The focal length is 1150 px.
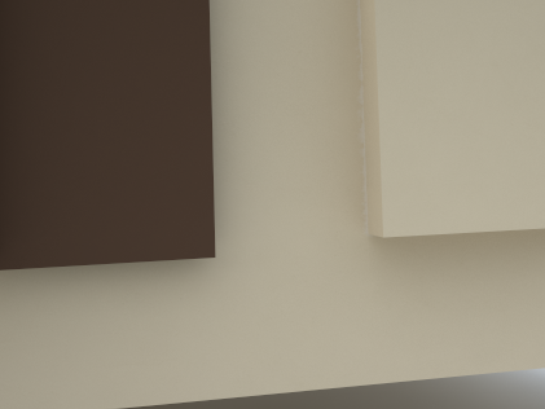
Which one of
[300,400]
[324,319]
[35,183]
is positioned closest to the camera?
[35,183]

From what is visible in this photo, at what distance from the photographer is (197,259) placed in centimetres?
497

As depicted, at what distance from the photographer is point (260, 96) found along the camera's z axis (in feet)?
16.4

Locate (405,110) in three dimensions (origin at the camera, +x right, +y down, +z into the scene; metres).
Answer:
(0.56, -0.39, 4.83)

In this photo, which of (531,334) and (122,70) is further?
(531,334)

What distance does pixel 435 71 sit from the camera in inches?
191

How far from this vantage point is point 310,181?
505 cm

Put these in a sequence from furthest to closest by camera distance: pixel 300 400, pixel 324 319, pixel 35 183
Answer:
pixel 300 400
pixel 324 319
pixel 35 183

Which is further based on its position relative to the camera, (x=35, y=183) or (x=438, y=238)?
(x=438, y=238)

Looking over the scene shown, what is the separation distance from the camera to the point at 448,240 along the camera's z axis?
516 centimetres

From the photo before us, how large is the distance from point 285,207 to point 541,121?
118 cm

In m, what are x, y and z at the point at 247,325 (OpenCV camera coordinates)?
(-0.10, 0.51, 5.01)

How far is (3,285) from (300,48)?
1563 mm

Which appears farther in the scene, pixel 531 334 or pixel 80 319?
pixel 531 334

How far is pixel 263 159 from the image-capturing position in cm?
501

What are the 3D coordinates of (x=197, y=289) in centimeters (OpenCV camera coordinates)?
(-31, 35, 497)

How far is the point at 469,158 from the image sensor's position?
4.88 m

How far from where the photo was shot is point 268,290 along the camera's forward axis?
16.5ft

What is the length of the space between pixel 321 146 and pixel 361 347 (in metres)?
0.89

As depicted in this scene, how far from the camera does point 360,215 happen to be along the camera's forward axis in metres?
5.09

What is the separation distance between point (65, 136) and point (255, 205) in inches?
33.4

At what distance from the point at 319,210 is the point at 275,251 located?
0.85 ft

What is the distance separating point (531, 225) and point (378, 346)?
85 centimetres
